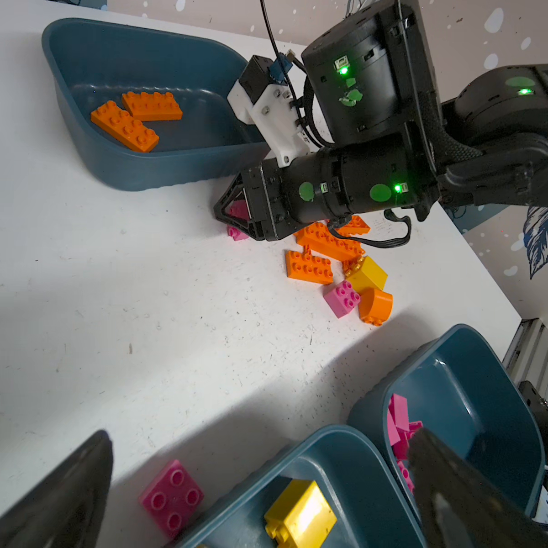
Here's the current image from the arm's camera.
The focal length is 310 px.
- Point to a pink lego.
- <172, 496>
